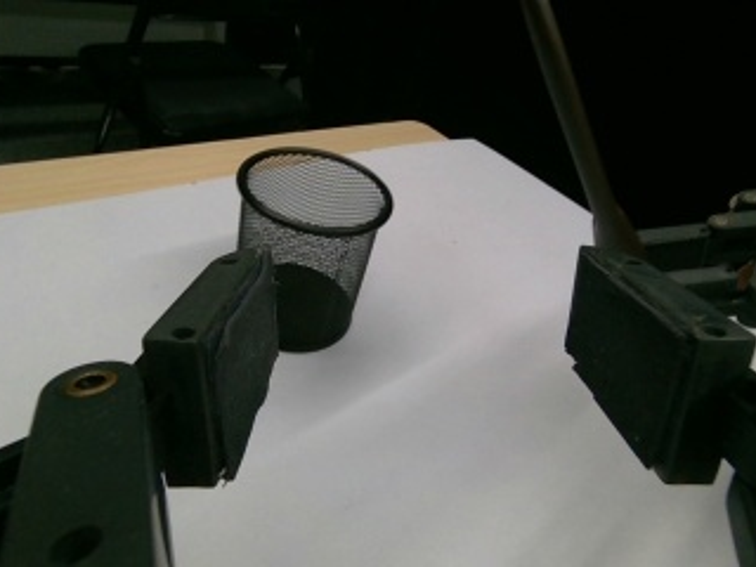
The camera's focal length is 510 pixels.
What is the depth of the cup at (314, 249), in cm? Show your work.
Real span ≈ 12.8 cm
Opposite edges: (314, 150), (314, 350)
Apparent span = 350 - 150 = 200 px
Distance from the camera = focal length · real span / apparent span = 510 · 12.8 / 200 = 32.6 cm
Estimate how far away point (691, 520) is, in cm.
30.6
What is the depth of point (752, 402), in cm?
7.2
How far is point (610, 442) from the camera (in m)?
0.337
